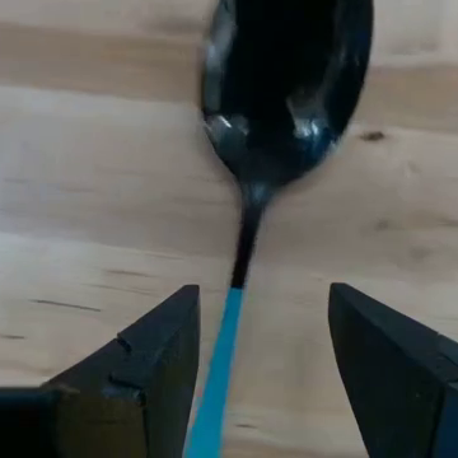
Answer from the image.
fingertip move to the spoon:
6 millimetres to the right; 59 millimetres up; 27 millimetres forward
